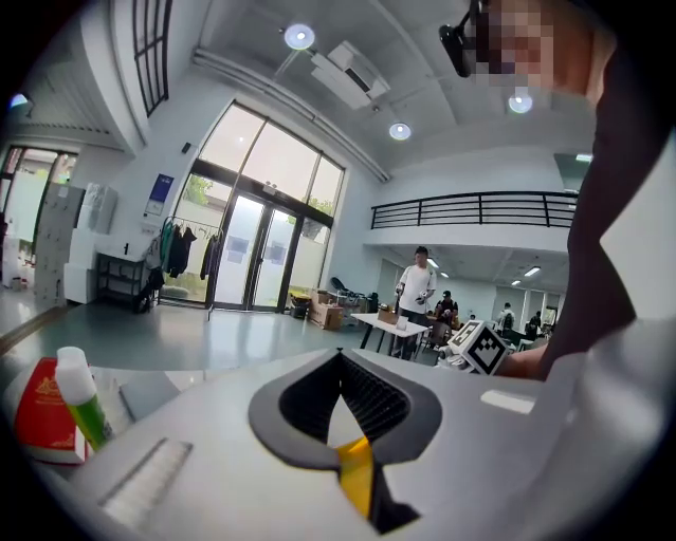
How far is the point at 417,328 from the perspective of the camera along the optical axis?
1594 millimetres

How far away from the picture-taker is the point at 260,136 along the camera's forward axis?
9.004 feet

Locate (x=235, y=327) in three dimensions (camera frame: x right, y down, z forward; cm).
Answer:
(-166.5, 92.3, 225.5)

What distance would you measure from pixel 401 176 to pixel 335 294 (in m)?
4.100

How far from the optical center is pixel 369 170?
178.77 inches

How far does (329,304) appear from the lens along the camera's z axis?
3.584 meters

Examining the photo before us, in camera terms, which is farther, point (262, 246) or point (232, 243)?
point (262, 246)

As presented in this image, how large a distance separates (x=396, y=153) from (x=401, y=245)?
323.1 centimetres

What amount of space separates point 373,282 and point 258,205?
4.143 metres

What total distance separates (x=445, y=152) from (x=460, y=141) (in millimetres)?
565

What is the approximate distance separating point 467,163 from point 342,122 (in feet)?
11.611

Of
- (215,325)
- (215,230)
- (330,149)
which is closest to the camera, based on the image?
(215,325)

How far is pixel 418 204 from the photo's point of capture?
388.1cm

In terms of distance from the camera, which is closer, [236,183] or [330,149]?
[236,183]

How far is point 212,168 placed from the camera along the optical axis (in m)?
2.236

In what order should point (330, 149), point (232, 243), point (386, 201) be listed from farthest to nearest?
point (386, 201), point (330, 149), point (232, 243)

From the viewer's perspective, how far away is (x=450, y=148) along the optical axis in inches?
126.10

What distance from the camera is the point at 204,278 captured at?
6.722ft

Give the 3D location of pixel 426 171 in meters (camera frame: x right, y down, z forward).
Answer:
(2.532, -2.822, 3.775)

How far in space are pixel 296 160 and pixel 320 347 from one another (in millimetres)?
4207

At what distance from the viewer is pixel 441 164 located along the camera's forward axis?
11.367 ft

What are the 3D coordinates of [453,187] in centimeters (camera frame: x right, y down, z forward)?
(287.3, -207.1, 320.4)

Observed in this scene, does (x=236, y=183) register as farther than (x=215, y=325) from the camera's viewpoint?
Yes
